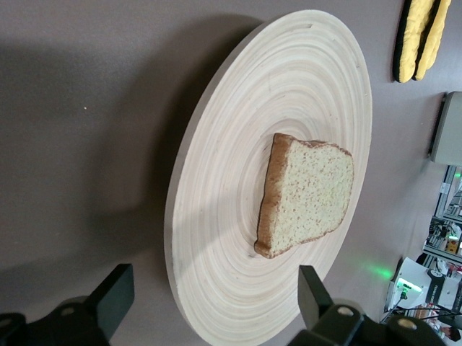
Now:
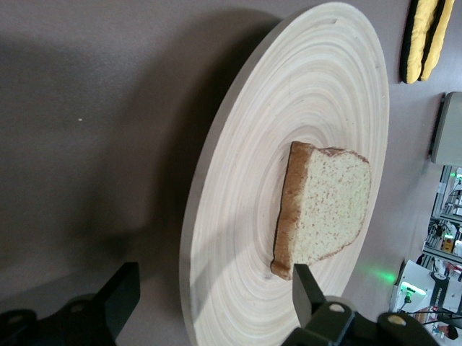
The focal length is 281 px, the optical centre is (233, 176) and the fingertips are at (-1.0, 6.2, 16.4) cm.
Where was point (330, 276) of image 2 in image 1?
[313, 261]
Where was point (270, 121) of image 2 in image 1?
[251, 113]
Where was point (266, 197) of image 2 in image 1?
[250, 183]
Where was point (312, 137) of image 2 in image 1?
[295, 130]
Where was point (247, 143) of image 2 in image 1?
[228, 132]
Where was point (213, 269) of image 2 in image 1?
[196, 240]
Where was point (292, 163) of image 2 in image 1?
[274, 152]
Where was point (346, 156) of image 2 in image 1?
[328, 148]
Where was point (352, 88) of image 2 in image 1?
[334, 85]
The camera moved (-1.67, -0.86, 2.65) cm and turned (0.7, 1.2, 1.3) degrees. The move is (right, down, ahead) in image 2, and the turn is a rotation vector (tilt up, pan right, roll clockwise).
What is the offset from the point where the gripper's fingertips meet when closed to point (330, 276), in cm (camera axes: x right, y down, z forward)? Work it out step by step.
In image 1: (313, 261)
Lens distortion: small
Without the rotation = (313, 261) rotated by (-0.7, -1.2, -1.3) degrees = (309, 262)
Disparity in x = 309 - 330 = -21 px
Pixels from centre = 309 - 233 = 76 px
Depth = (focal length * move right - pixels from centre * move ahead) / disparity = (281 * (-1.67) - 76 * 2.65) / (-21) = (-469.27 - 201.4) / (-21) = -670.67 / (-21) = 31.9 cm
Right of the camera: about 11.1 cm
Down from the camera: about 11.5 cm
Offset = (right, down, depth) - fingertips = (11.1, 11.5, 31.9) - (-1.0, 6.2, 16.4) = (12.1, 5.3, 15.5) cm
Between the fingers? no
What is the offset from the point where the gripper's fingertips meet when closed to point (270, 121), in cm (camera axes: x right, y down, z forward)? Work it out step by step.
In image 1: (251, 113)
Lens distortion: small
Without the rotation = (251, 113) rotated by (-0.7, -1.2, -1.3) degrees = (244, 116)
Disparity in x = 244 - 270 = -26 px
Pixels from centre = 244 - 233 = 11 px
Depth = (focal length * move right - pixels from centre * move ahead) / disparity = (281 * (-1.67) - 11 * 2.65) / (-26) = (-469.27 - 29.15) / (-26) = -498.42 / (-26) = 19.2 cm
Right of the camera = (x - centre x) * depth / focal length = (270 - 233) * 19.2 / 281 = 2.5 cm
Down from the camera = (y - centre y) * depth / focal length = (121 - 176) * 19.2 / 281 = -3.8 cm
Offset = (right, down, depth) - fingertips = (2.5, -3.8, 19.2) - (-1.0, 6.2, 16.4) = (3.5, -10.0, 2.8) cm
Between the fingers? no
